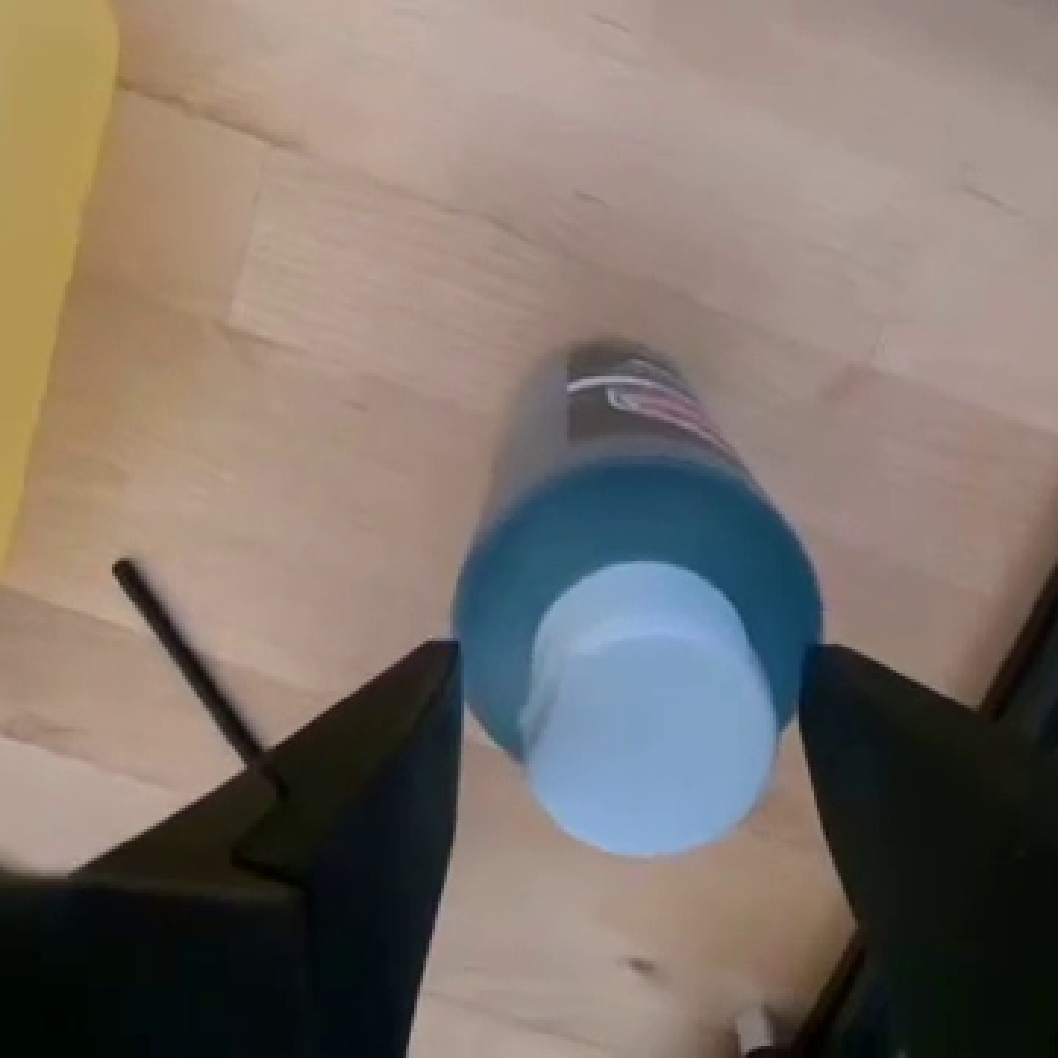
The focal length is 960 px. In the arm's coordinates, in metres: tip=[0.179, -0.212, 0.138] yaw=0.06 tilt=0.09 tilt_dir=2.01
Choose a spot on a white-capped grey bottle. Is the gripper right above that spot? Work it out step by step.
White-capped grey bottle: at (639, 589)
Spot straight below the gripper: (646, 684)
Error right in the picture ≈ -0.001 m
Error up in the picture ≈ 0.012 m
Picture right, in the arm's axes = (cos(yaw), sin(yaw)) = (cos(0.06), sin(0.06)) = (0.998, 0.060)
Picture up, in the arm's axes = (-sin(yaw), cos(yaw)) = (-0.060, 0.998)
Move = error right × picture right + error up × picture up = -0.001 × (0.998, 0.060) + 0.012 × (-0.060, 0.998) = (-0.002, 0.012) m
New position = tip + move = (0.179, -0.212) + (-0.002, 0.012) = (0.177, -0.200) m
Distance to move = √((-0.002)² + 0.012²) = 0.012 m
Lined up (within 0.02 m)? 0.012 < 0.02, so yes
